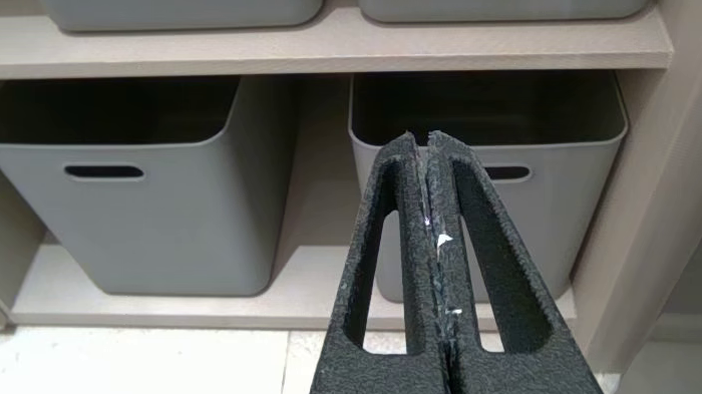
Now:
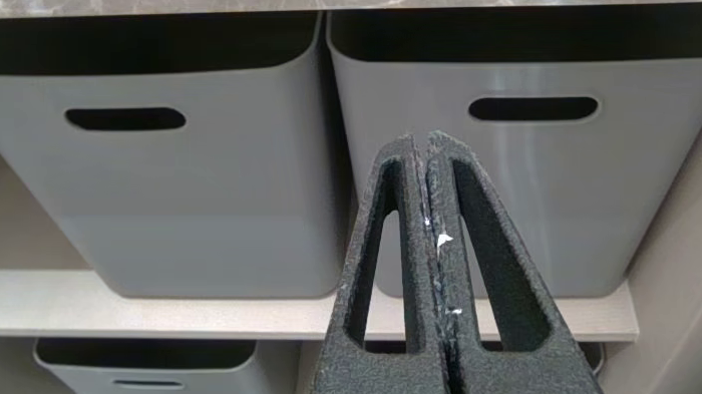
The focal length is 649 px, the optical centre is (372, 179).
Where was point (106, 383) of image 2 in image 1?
[56, 172]
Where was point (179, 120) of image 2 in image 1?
out of view
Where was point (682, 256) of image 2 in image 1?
out of view
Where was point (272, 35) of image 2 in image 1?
out of view
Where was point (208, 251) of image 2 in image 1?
out of view
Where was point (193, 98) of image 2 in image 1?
out of view
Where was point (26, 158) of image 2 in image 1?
out of view
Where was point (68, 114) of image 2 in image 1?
out of view
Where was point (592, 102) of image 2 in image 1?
out of view
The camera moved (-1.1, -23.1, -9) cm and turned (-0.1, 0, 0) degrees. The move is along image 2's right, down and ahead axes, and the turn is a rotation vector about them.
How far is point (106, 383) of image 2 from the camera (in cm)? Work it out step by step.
Same point in image 1: (56, 172)
Lens distortion: small
With the camera's turn undone = (56, 172) rotated by (0.1, 0, 0) degrees = (56, 171)
Parallax in y = 171 - 383 = -212 px
Pixels from centre = 171 - 179 = -8 px
Depth = (focal length × move down - pixels from centre × move ahead) / parallax = (649 × (-23.1) - (-8) × (-9)) / (-212) = (-14991.9 - 72) / (-212) = -15063.9 / (-212) = 71.1 cm
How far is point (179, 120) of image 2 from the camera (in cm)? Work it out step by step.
Same point in image 1: out of view, so can't triangulate
Depth by eye ≈ 43.2 cm
